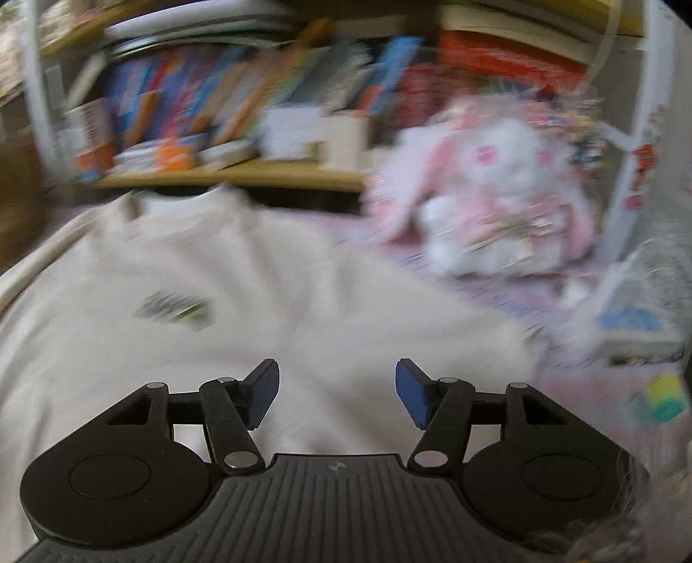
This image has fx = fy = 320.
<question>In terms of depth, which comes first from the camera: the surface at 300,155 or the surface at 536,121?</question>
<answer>The surface at 536,121</answer>
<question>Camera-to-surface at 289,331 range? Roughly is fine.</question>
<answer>~25 centimetres</answer>
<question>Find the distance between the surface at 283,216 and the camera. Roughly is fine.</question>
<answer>~37 centimetres</answer>
